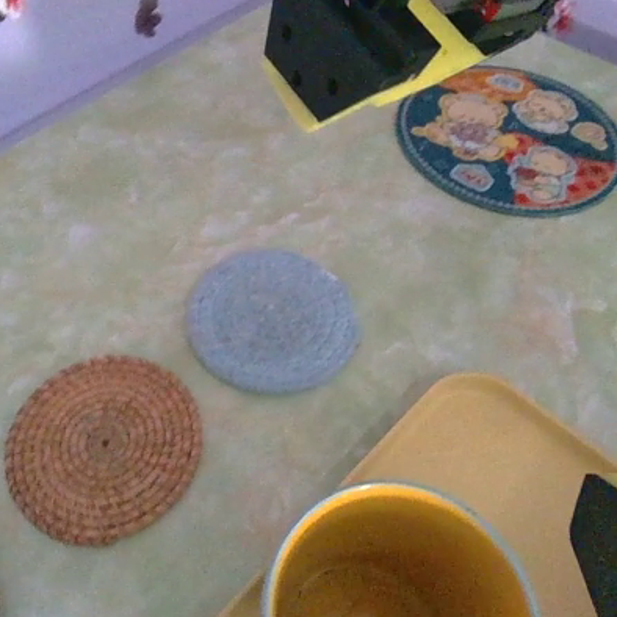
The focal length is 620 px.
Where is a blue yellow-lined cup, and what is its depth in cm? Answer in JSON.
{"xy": [389, 566], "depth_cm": 28.5}
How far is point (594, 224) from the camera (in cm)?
44.4
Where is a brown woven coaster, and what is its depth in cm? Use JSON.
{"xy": [104, 445], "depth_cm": 34.0}
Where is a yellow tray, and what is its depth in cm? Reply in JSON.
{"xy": [473, 440], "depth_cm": 34.1}
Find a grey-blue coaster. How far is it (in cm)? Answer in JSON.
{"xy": [271, 320], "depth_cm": 38.9}
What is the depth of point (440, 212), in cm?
45.2
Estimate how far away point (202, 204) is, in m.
0.456
